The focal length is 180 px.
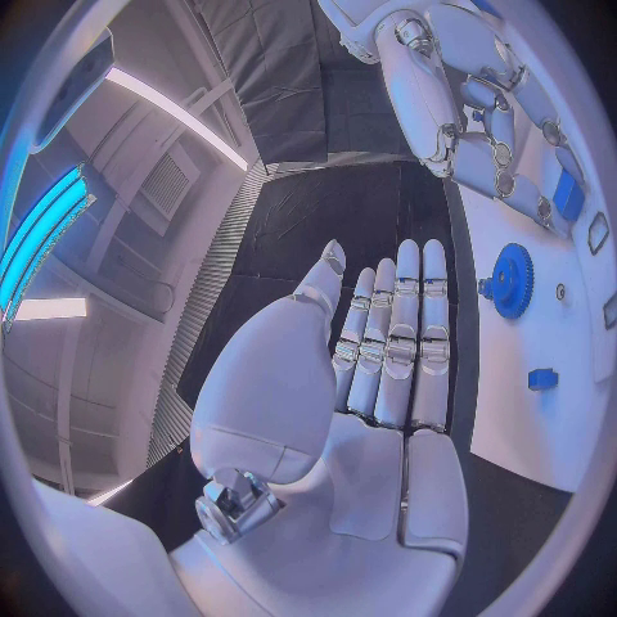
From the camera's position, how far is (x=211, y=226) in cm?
159.0

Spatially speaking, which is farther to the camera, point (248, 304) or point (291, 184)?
point (291, 184)

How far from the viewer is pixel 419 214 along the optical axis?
2.324 feet

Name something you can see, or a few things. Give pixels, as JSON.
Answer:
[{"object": "gear", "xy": [513, 282]}]

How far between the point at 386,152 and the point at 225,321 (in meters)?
1.452

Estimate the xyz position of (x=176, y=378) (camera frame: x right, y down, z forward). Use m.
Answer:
(-1.035, 0.423, 1.066)

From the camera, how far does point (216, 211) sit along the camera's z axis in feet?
5.414

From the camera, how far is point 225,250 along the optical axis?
4.312ft

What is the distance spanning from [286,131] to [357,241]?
89.9cm

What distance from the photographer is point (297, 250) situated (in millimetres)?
925

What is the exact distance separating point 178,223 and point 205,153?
0.839 m

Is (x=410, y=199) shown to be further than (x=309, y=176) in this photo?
No

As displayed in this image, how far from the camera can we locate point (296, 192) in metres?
1.120

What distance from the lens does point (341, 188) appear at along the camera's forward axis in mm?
971

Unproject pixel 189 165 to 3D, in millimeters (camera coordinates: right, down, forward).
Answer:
(-1481, -1402, 1541)

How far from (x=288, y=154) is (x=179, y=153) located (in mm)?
1459

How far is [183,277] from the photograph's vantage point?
1431 mm

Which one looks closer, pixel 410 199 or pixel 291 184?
pixel 410 199
